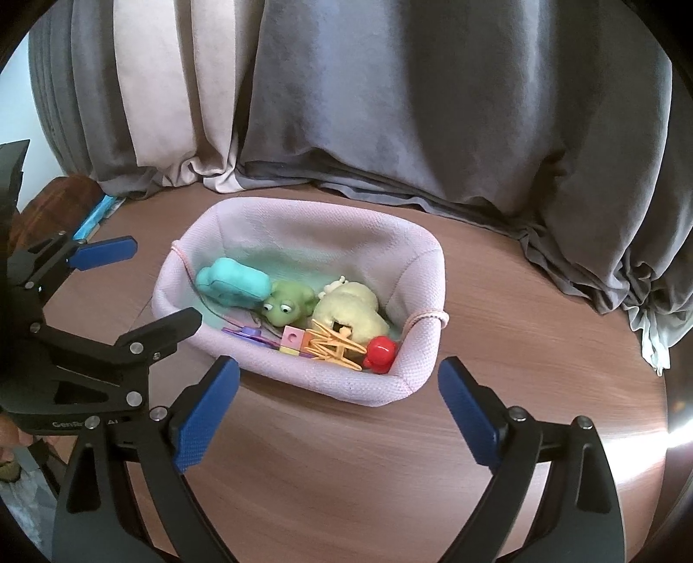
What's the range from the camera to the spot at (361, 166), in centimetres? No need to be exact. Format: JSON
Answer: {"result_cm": 40}
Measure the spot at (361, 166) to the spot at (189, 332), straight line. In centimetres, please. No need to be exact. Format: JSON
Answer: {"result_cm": 37}
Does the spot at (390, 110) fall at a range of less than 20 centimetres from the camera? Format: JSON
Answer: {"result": false}
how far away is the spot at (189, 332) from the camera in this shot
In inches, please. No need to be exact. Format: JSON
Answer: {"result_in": 5}
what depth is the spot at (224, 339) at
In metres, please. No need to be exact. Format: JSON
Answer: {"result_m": 0.16}
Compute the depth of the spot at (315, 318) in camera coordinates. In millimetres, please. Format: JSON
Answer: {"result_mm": 204}
